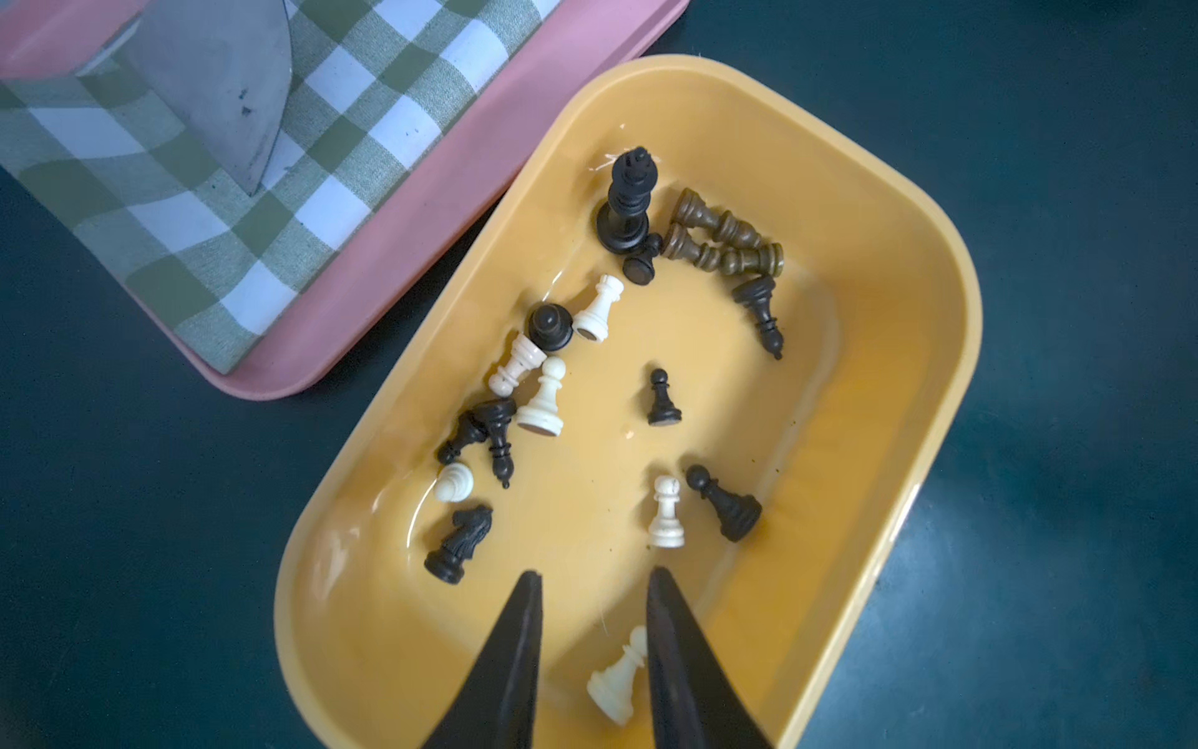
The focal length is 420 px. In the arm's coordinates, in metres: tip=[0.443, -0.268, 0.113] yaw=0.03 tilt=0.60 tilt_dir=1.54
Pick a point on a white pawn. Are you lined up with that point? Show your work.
White pawn: at (613, 680)
Spot straight below the gripper: (585, 512)
Offset right in the image ≈ 0.011 m
Offset up in the image ≈ -0.061 m
Image right, in the arm's axes = (cos(yaw), sin(yaw)) = (cos(0.03), sin(0.03)) = (1.000, 0.030)
Image up, in the arm's axes = (-sin(yaw), cos(yaw)) = (-0.030, 1.000)
Move = offset right × image right + offset up × image up = 0.011 × (1.000, 0.030) + (-0.061) × (-0.030, 1.000) = (0.013, -0.061) m
Target = tip + move = (0.443, -0.268) + (0.013, -0.061) = (0.456, -0.329) m
Distance to move = √(0.013² + (-0.061)²) = 0.062 m
Lined up (within 0.02 m)? 0.062 ≥ 0.02, so no
